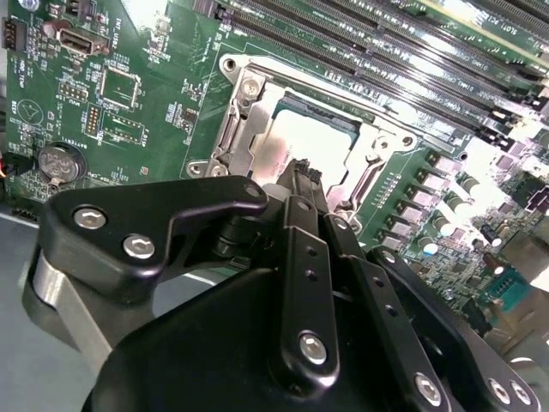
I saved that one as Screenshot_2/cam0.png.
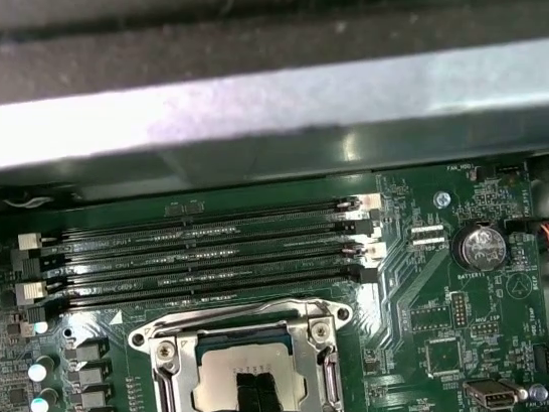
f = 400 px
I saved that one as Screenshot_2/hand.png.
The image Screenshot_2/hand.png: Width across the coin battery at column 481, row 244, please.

~0.9in

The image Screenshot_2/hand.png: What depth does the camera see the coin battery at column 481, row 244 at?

~7.0in

